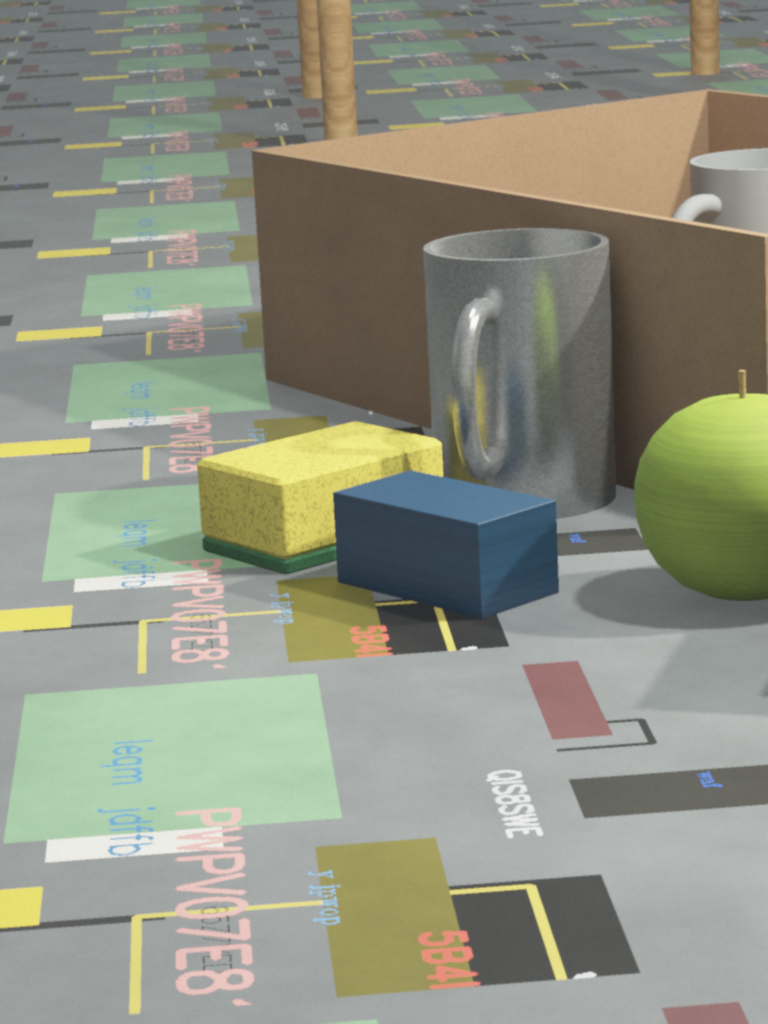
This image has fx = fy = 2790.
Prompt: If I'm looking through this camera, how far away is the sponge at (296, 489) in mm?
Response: 1096 mm.

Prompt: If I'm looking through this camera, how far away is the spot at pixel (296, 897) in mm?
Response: 786 mm.

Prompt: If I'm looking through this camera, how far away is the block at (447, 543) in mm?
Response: 1036 mm.

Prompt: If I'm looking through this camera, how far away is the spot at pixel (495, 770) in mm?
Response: 876 mm.

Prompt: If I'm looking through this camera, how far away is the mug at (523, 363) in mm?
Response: 1142 mm.

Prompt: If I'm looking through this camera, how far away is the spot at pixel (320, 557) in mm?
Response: 1110 mm.

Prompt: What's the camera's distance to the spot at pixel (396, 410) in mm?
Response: 1352 mm.

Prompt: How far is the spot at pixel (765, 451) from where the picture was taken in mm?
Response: 999 mm.

